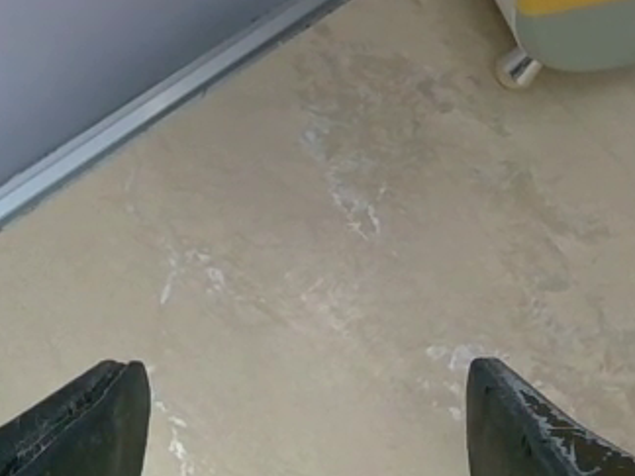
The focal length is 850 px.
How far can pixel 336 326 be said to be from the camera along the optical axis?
432 millimetres

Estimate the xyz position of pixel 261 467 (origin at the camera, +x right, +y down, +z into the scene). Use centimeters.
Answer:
(-2.6, 10.9, 40.1)

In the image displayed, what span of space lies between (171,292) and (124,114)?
10.9cm

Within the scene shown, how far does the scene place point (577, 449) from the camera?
0.10 m

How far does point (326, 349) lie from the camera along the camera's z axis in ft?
1.40

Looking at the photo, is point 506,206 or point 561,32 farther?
point 506,206

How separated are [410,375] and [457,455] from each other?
0.149ft

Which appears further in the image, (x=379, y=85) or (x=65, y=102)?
(x=379, y=85)

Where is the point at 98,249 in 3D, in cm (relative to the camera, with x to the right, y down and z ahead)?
(-11.0, 0.6, 43.1)

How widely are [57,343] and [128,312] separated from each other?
0.04 m

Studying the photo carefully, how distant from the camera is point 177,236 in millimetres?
439

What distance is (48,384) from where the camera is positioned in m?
0.40

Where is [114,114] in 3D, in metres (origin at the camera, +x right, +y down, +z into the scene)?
(-0.111, -0.068, 0.470)

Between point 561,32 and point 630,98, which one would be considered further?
point 630,98

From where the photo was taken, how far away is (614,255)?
0.47 metres

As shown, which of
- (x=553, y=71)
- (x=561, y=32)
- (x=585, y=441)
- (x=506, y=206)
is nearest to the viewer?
(x=585, y=441)

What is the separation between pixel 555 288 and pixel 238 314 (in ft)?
0.56

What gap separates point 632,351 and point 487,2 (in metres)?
0.23

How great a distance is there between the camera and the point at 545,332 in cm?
44.6

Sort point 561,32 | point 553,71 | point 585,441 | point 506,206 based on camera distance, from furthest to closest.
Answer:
point 553,71 > point 506,206 > point 561,32 > point 585,441

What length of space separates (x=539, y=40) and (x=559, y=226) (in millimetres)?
106

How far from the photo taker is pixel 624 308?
0.46 meters

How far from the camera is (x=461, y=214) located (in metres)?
0.47
